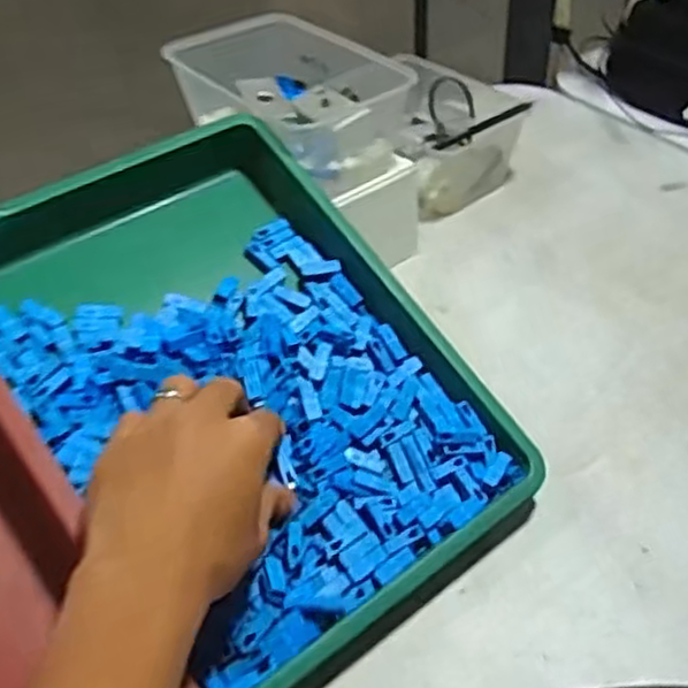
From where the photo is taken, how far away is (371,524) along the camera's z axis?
46.1 cm

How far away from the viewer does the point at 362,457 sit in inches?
19.23

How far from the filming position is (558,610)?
0.450 meters

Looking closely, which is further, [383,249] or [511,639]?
[383,249]

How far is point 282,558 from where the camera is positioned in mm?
444

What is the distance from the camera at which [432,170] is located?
0.730 meters

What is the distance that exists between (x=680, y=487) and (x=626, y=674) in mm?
135

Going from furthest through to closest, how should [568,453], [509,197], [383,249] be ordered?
1. [509,197]
2. [383,249]
3. [568,453]

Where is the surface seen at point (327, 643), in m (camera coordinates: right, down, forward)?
(-0.008, 0.152, 0.420)

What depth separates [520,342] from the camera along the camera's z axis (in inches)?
24.07

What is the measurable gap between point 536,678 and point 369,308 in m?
0.244

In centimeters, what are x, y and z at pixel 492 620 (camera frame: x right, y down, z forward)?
(8.2, 15.1, 44.5)

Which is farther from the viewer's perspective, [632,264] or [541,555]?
[632,264]

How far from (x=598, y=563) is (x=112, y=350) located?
307 mm

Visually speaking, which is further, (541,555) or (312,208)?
(312,208)

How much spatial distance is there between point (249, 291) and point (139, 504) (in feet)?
0.689

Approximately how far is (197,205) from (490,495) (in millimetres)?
567

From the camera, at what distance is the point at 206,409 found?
1.313ft

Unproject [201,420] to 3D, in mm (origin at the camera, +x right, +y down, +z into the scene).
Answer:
(-65, 36, 392)

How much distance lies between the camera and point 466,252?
2.275ft

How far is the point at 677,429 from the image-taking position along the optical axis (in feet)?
1.765

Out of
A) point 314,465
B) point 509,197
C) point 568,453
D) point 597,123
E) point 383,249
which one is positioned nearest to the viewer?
point 314,465

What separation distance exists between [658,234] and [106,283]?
22.27 inches
